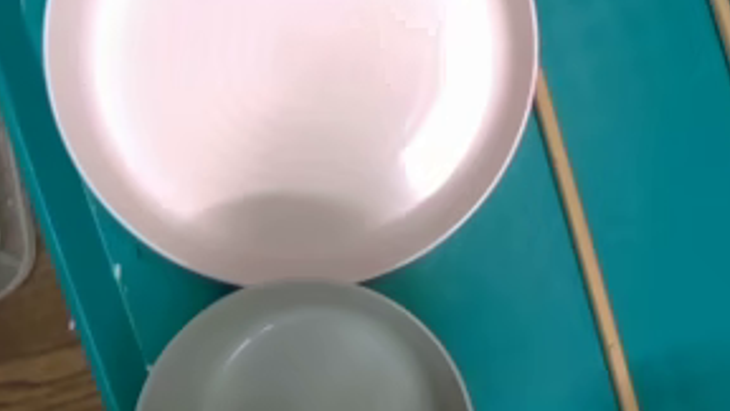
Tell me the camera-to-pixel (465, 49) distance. 13.0 in
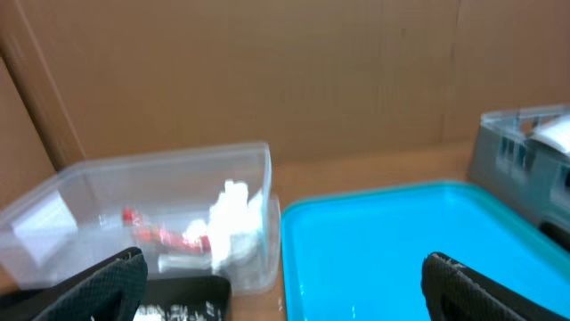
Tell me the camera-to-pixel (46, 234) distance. 13.1 in
